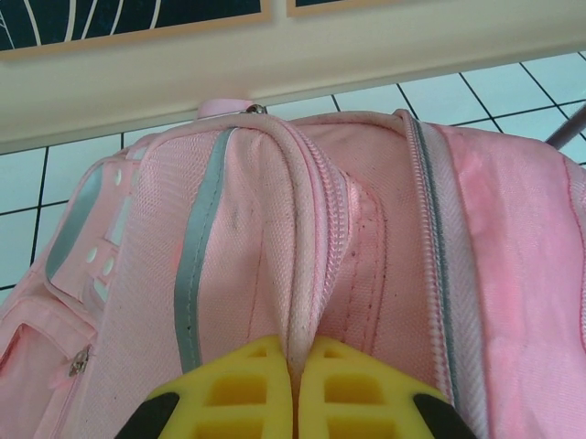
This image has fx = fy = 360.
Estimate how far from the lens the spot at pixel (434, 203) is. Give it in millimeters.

111 mm.

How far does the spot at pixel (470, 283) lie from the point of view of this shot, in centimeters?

10.0 cm.

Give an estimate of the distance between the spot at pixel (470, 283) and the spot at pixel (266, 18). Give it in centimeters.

44.4 cm.

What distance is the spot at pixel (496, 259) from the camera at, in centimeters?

10.5 cm.

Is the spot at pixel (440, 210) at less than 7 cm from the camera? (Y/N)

N.

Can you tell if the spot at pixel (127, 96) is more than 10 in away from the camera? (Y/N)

Y.

